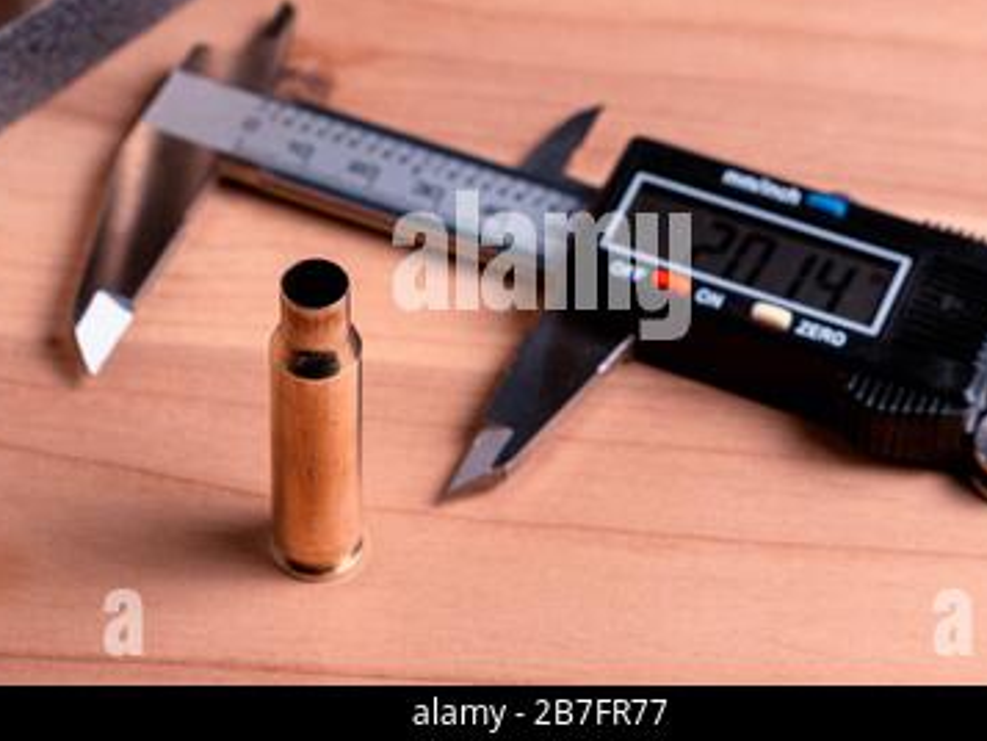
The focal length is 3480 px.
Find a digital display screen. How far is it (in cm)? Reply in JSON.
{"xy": [769, 255], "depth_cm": 48.8}
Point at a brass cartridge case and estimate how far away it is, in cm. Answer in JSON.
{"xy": [316, 427], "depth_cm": 44.2}
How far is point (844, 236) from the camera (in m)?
0.49
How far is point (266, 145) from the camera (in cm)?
51.2
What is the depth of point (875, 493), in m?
0.47
